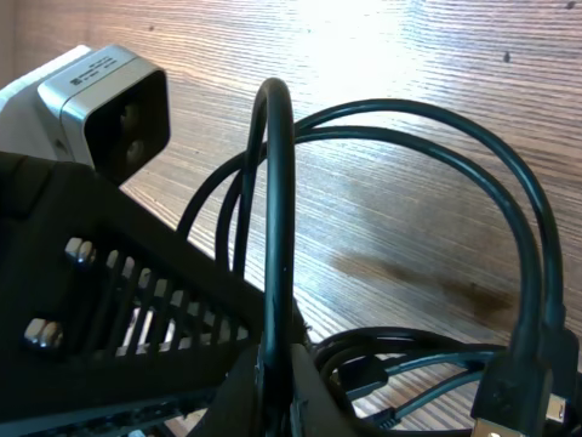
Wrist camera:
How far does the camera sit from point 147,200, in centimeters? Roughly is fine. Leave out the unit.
40
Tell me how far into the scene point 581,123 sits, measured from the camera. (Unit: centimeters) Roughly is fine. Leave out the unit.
18
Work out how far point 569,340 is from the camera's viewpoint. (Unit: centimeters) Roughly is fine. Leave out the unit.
12
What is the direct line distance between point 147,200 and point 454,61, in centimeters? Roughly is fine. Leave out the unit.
31
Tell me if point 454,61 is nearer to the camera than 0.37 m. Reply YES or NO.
YES
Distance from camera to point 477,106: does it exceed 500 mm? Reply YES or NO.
NO
